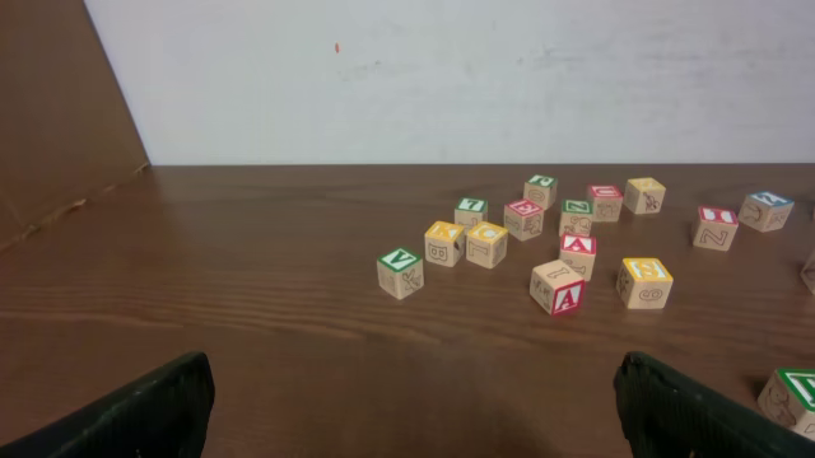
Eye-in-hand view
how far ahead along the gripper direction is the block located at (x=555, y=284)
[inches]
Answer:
Approx. 7.9 inches
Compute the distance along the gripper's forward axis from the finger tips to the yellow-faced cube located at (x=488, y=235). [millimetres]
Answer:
Approx. 274 millimetres
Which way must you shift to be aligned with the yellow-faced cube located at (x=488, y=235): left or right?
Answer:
Right
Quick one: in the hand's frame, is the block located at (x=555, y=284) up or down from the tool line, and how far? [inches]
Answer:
Down: 4.3 inches
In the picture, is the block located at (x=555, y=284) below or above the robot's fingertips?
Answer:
Above
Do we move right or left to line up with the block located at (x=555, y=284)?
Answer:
Right
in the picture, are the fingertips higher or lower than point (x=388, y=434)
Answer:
Higher
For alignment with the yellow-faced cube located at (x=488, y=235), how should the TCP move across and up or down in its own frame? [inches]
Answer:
Right: 2.9 inches, down: 4.1 inches
